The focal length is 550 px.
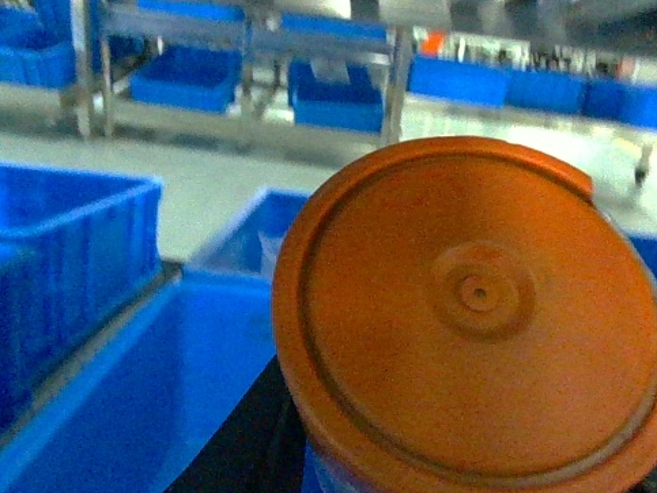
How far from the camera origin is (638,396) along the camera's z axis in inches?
2.36

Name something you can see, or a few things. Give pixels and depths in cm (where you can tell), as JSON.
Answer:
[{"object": "blue bin", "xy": [116, 446]}, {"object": "orange cap", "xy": [469, 323], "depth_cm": 6.2}]

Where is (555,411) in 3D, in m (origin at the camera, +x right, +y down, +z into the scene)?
(0.025, 0.018, 0.060)

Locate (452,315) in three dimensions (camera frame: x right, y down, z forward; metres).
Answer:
(0.014, 0.008, 0.062)

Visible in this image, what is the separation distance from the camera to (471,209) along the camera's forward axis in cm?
6.3

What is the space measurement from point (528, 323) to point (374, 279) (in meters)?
0.018

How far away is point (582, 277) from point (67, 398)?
1.018 feet

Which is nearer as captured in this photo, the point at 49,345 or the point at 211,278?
the point at 211,278

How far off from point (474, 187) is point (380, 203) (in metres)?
0.011

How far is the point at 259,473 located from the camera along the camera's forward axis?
0.210ft

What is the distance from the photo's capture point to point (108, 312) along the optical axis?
785mm

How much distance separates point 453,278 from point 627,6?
2.261 feet

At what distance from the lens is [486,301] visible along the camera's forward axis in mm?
62

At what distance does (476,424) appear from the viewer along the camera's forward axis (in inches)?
2.35

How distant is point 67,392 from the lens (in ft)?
1.026

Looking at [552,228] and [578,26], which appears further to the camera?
[578,26]

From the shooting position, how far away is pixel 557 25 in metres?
0.756
